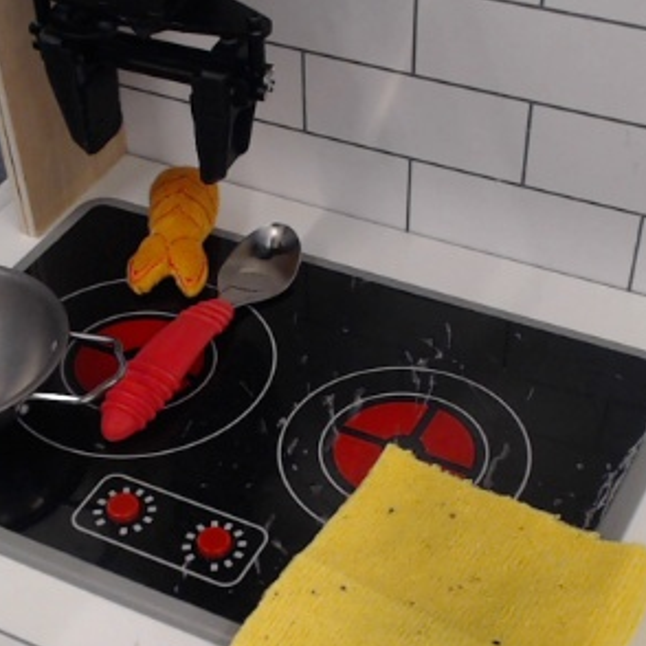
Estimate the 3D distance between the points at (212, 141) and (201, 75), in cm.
2.6
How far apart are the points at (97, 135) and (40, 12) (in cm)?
5.2
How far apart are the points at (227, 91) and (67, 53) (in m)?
0.068
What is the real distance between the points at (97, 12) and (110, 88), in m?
0.053
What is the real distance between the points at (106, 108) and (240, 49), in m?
0.079
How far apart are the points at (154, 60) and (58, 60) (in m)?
0.039
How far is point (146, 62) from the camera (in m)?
0.506
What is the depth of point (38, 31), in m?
0.518
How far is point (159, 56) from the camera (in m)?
0.501
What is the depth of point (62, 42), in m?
0.507
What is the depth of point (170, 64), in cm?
50.2
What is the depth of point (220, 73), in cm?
48.6
